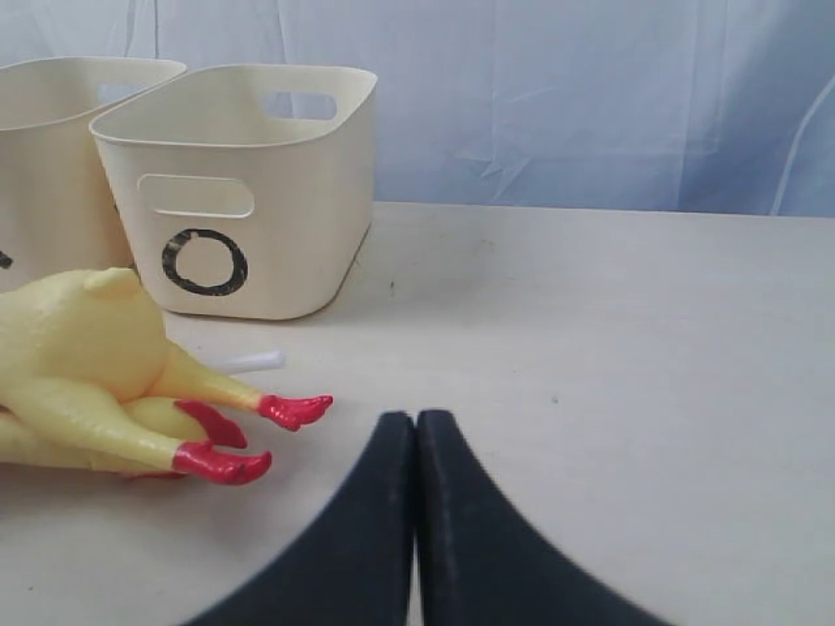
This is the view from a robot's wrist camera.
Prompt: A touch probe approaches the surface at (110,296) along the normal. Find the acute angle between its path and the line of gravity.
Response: Approx. 68 deg

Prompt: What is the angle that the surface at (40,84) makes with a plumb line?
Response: Approx. 6 deg

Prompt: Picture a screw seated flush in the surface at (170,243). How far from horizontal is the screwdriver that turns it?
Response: Approx. 4 deg

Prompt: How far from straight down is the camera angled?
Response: Approx. 57 deg

